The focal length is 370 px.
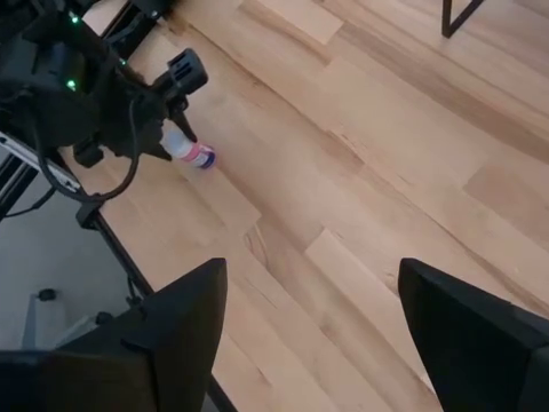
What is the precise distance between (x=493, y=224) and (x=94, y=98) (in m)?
0.42

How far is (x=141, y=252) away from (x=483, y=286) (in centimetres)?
46.7

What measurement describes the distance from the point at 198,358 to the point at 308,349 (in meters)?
0.39

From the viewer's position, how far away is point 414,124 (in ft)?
1.48

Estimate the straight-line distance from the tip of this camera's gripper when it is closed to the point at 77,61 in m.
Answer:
0.32

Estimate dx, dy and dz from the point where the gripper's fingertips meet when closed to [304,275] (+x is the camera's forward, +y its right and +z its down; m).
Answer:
(0.355, 0.025, 0.067)

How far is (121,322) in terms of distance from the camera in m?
0.07

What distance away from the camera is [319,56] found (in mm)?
523

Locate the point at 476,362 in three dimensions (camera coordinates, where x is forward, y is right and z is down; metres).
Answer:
(0.070, 0.039, 0.030)

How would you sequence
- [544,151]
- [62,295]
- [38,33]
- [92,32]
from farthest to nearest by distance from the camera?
[62,295], [544,151], [92,32], [38,33]

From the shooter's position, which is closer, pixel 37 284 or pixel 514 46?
pixel 514 46

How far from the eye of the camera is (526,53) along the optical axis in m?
0.42

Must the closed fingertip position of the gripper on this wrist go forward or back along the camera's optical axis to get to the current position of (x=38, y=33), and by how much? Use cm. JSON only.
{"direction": "forward", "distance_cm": 19.3}

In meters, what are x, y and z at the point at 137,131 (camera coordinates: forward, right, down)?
(0.375, -0.137, -0.075)

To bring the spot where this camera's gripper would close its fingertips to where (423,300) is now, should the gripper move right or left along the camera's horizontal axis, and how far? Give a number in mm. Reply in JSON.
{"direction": "right", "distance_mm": 24}

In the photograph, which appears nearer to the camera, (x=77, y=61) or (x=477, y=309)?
(x=477, y=309)

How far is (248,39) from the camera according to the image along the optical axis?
580 millimetres

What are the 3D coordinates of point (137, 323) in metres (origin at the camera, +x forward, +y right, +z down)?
(0.067, -0.025, 0.021)

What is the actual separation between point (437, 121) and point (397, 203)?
109 millimetres

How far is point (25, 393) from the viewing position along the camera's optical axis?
1.39 inches

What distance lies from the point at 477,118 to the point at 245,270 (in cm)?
34.1

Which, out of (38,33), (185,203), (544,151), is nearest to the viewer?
(38,33)

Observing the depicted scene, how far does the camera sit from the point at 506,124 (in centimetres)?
40.9

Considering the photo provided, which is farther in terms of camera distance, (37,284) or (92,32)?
(37,284)

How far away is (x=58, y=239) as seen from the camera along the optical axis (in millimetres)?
1900

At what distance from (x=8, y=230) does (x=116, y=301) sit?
916 mm

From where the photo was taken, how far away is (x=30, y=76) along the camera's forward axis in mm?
285
